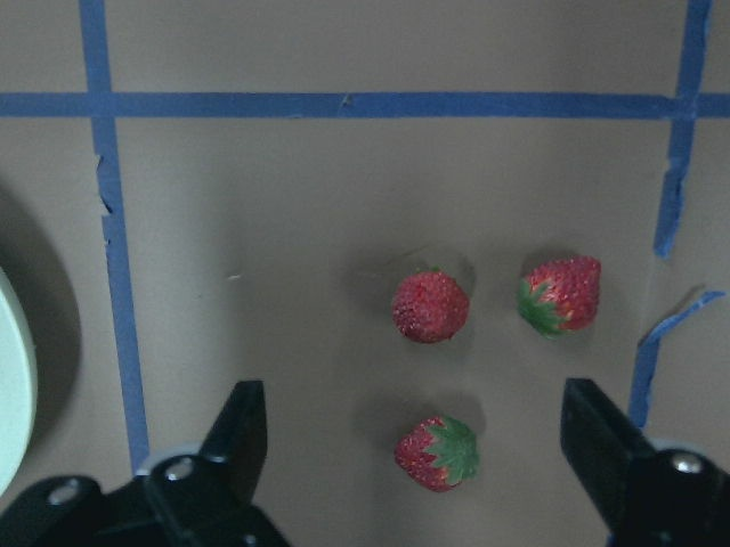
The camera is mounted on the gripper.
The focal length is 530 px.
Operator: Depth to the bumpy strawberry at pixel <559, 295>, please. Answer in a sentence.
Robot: Looking through the camera, the bumpy strawberry at pixel <559, 295> is about 0.209 metres away.
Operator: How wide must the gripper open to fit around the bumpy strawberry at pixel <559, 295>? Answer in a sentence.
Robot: Edge to edge, the bumpy strawberry at pixel <559, 295> spans 0.031 metres.
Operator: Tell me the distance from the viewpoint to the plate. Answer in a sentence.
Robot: The plate appears at a camera distance of 0.229 metres.
